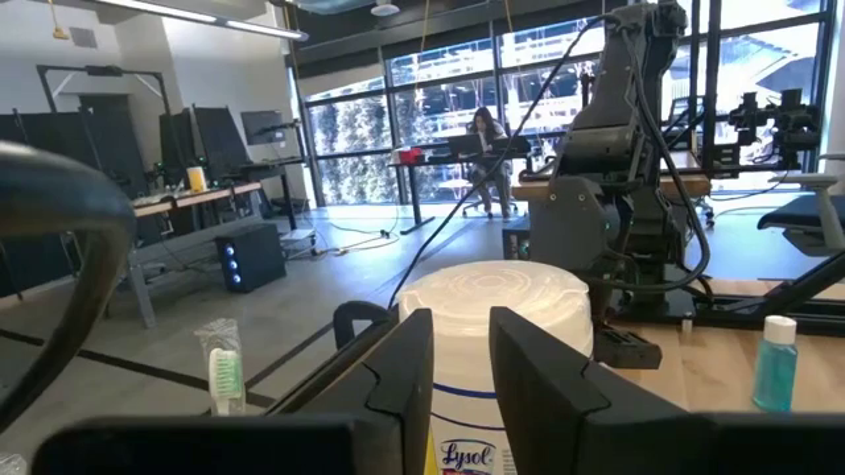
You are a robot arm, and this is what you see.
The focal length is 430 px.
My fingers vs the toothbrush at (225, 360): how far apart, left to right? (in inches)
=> 5.2 inches to the left
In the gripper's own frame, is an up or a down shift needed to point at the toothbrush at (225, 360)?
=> Down
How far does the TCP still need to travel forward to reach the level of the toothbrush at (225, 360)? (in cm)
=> Approximately 12.1 centimetres
